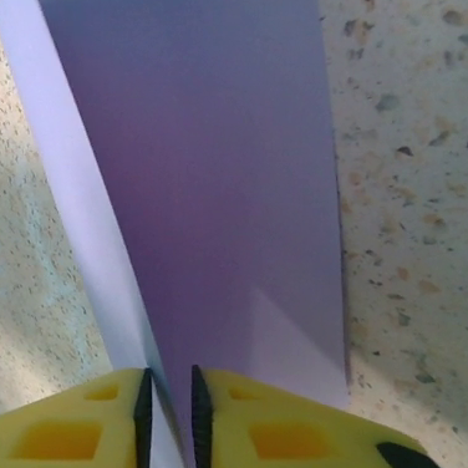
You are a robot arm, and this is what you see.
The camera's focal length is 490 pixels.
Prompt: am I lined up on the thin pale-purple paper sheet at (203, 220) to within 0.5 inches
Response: no

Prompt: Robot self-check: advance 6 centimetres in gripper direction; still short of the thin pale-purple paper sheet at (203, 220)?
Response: no

